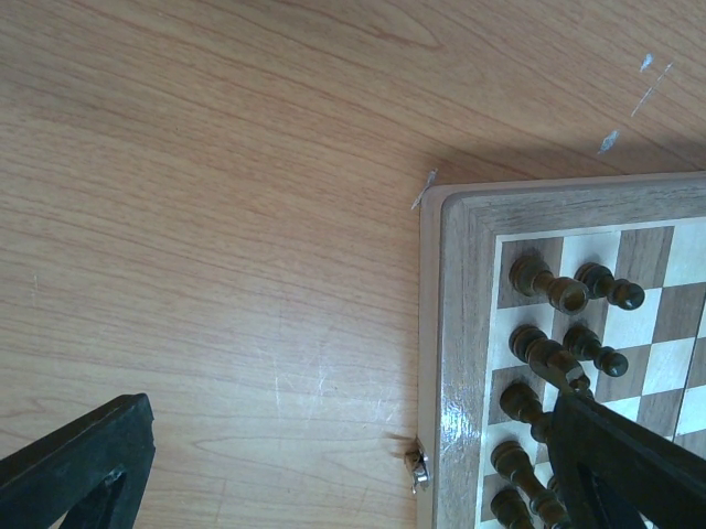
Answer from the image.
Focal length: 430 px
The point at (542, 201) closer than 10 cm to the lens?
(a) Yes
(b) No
b
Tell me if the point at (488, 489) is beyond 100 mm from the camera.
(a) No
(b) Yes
b
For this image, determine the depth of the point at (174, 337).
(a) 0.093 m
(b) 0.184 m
b
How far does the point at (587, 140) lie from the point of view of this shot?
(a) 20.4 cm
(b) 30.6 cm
a
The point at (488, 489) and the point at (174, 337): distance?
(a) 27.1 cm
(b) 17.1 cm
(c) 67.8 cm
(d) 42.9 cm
b
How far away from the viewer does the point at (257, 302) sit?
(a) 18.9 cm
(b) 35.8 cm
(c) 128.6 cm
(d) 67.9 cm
a
